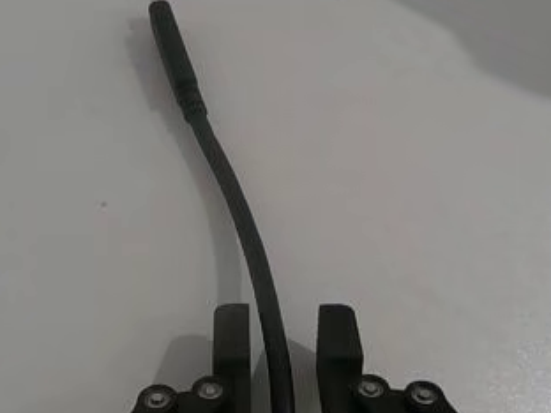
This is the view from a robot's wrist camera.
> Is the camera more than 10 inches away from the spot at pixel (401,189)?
No
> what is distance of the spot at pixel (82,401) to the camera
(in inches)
6.0 inches
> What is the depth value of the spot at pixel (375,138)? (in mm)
201 millimetres
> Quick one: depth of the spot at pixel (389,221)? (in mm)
187 millimetres
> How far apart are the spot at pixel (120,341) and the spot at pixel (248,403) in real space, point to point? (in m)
0.037 metres
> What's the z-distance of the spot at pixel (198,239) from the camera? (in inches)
7.0 inches
